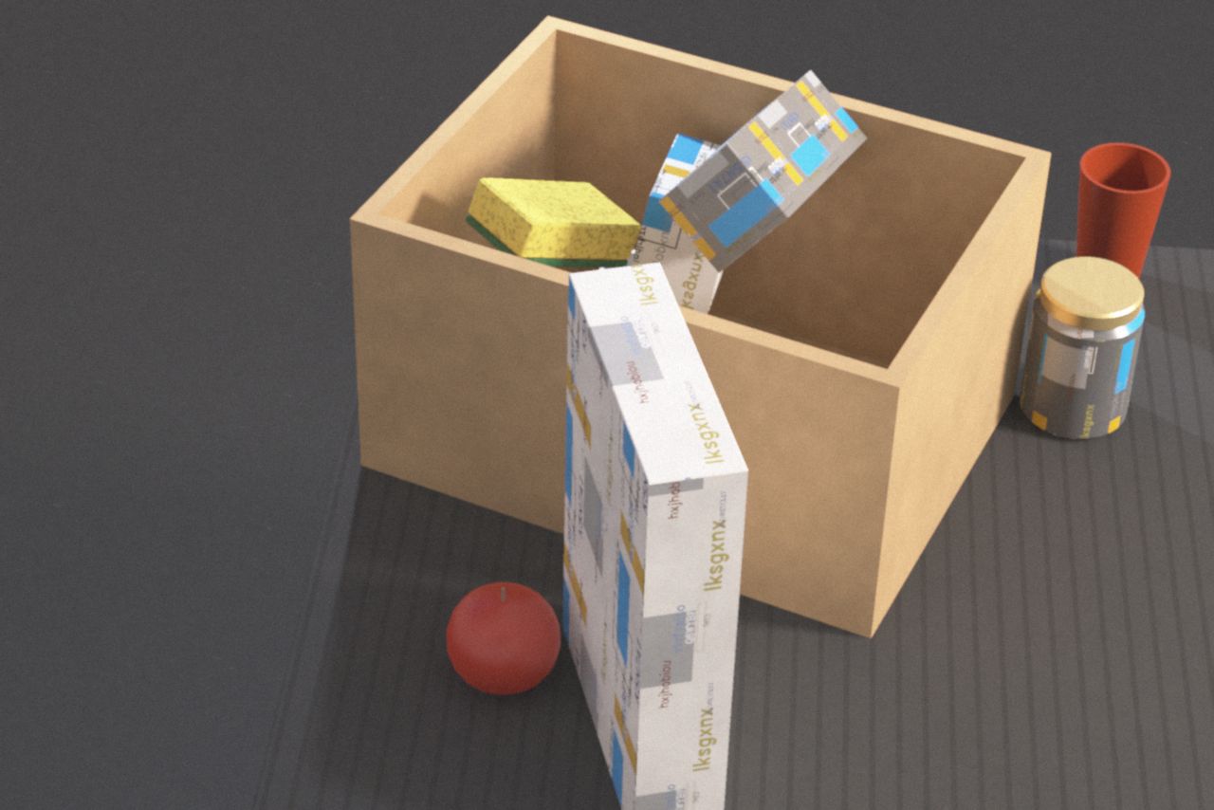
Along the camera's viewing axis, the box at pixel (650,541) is 1.55 metres out.
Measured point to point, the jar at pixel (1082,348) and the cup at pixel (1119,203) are 0.18 metres apart.
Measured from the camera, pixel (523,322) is 1.84 metres away.
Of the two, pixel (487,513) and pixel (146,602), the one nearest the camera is pixel (487,513).
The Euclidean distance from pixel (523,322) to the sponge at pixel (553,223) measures 0.08 metres.
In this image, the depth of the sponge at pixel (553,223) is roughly 1.87 metres.
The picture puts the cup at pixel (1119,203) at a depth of 2.10 metres.
